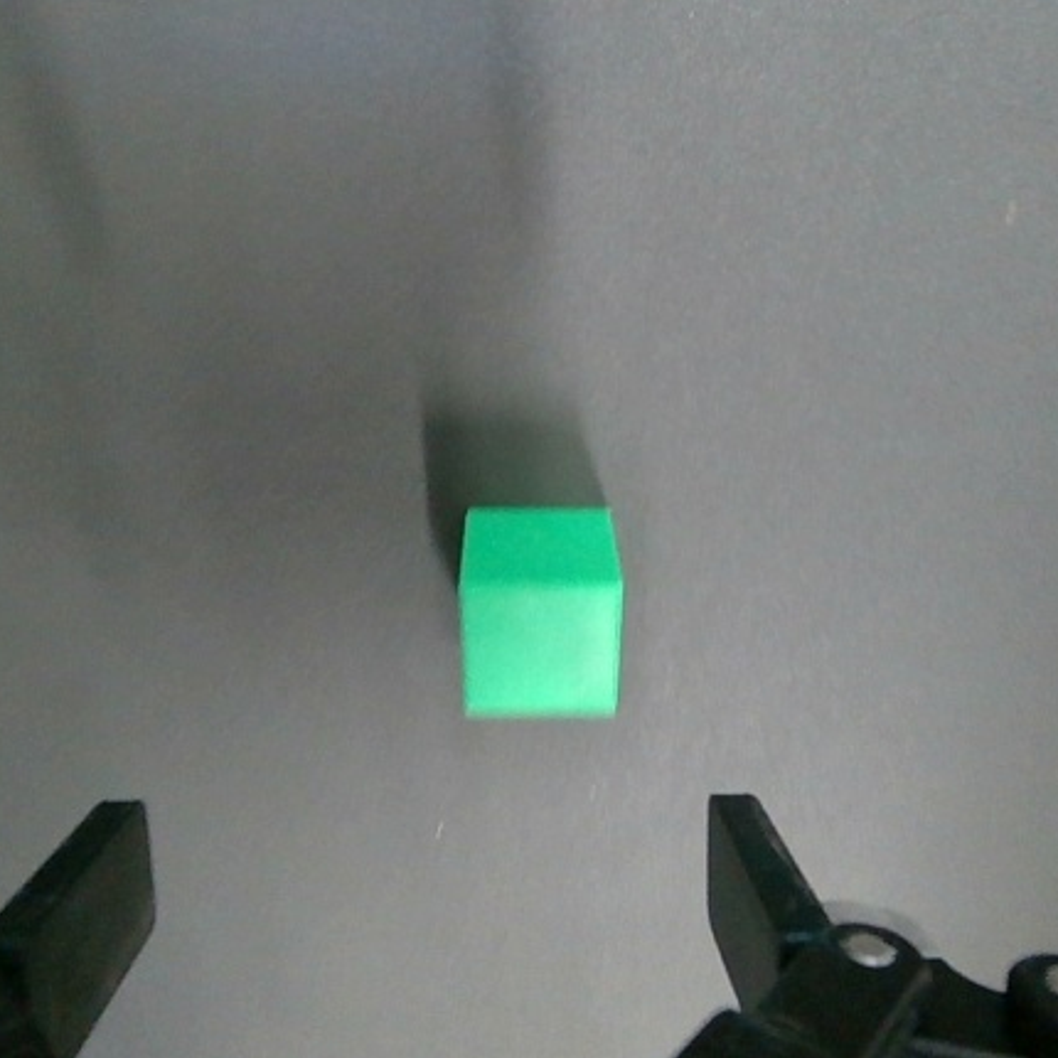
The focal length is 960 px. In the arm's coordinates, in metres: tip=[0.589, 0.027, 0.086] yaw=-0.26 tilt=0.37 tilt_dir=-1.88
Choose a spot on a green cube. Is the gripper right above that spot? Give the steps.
Green cube: at (540, 611)
Spot straight below the gripper: (456, 589)
Error right in the image ≈ 0.020 m
Error up in the image ≈ 0.015 m (measured in the arm's xy plane; from this camera angle, the point appears below the landing spot)
Image right, in the arm's axes = (cos(yaw), sin(yaw)) = (cos(-0.26), sin(-0.26)) = (0.966, -0.257)
Image up, in the arm's axes = (-sin(yaw), cos(yaw)) = (0.257, 0.966)
Move = error right × image right + error up × image up = 0.020 × (0.966, -0.257) + 0.015 × (0.257, 0.966) = (0.023, 0.009) m
New position = tip + move = (0.589, 0.027) + (0.023, 0.009) = (0.612, 0.036) m
Distance to move = √(0.023² + 0.009²) = 0.025 m
Lined up (within 0.02 m)? 0.025 ≥ 0.02, so no
